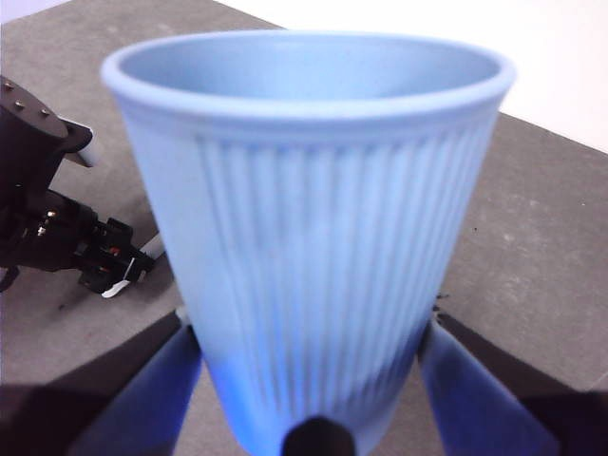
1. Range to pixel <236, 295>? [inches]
Close to 3.1in.
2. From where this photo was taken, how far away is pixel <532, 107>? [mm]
It's about 656mm away.
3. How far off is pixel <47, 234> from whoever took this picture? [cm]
Approximately 30.7cm.
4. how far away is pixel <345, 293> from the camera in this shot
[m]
I'd estimate 0.076m.
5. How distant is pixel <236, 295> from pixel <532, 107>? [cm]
Best guess: 70.3cm.
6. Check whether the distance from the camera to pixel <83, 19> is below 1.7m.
Yes
